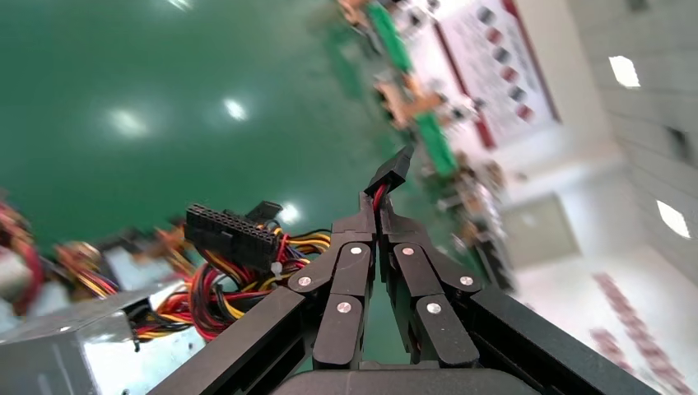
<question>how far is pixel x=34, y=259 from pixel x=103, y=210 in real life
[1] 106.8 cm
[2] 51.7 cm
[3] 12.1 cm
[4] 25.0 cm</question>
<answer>3</answer>
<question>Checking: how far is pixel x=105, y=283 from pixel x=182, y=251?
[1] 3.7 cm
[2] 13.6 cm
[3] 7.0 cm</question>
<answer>2</answer>
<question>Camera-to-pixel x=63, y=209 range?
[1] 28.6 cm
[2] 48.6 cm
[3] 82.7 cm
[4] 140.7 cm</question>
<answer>2</answer>
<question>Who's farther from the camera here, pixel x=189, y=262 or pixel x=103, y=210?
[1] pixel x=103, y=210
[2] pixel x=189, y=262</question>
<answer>2</answer>
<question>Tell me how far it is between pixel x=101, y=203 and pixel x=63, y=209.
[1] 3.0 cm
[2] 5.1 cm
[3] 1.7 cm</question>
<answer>2</answer>
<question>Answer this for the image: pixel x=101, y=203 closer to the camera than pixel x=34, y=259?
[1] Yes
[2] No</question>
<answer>2</answer>
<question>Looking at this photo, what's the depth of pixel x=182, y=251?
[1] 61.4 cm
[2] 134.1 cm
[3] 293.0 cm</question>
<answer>1</answer>
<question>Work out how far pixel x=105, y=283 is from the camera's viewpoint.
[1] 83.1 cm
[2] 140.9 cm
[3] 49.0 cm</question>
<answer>3</answer>
